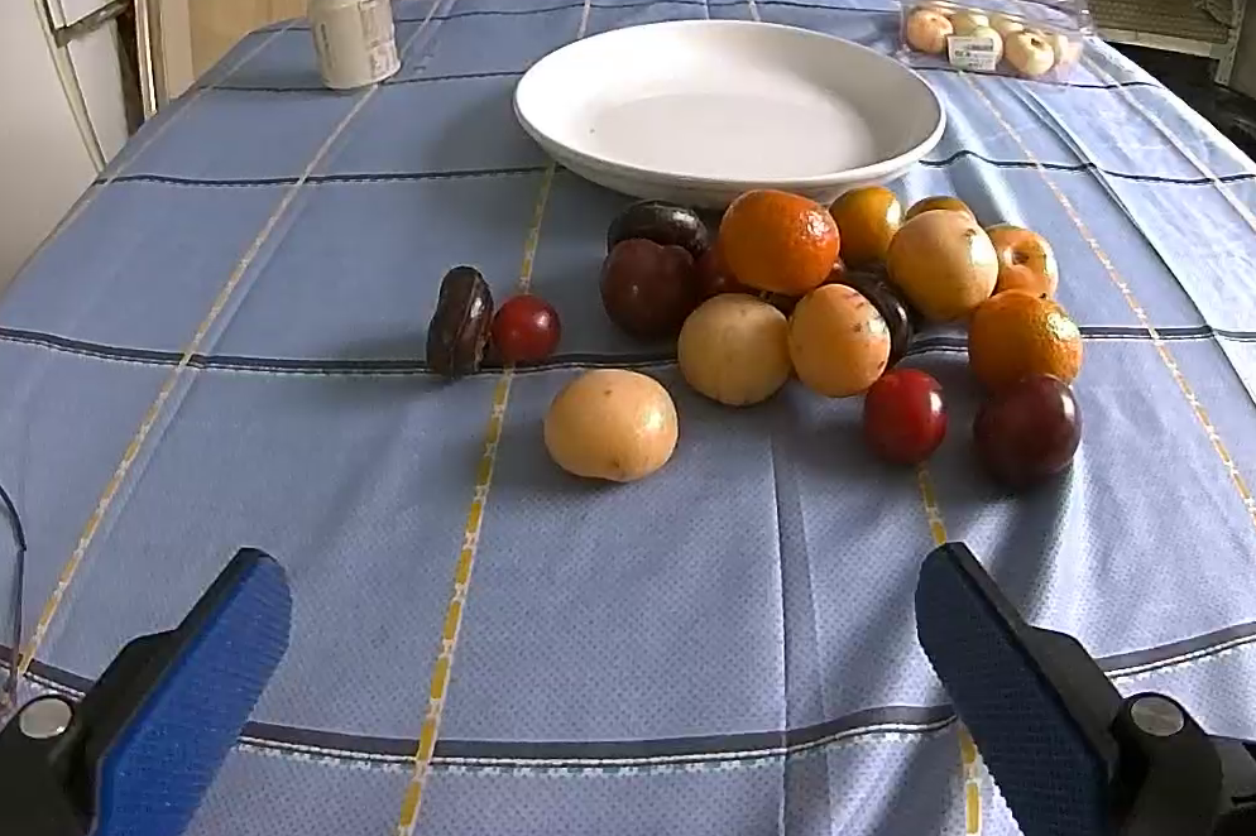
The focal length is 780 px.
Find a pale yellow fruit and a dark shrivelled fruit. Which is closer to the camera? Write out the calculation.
Pale yellow fruit: at (609, 426), depth ≈ 25.2 cm
Dark shrivelled fruit: at (459, 320), depth ≈ 28.9 cm
Depths: 25.2 < 28.9
Closer to the camera: pale yellow fruit
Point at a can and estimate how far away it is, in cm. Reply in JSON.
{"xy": [353, 29], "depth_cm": 53.0}
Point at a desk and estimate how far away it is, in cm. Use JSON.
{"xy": [223, 258], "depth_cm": 38.6}
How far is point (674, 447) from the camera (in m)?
0.264
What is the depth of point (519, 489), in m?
0.264
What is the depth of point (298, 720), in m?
0.194
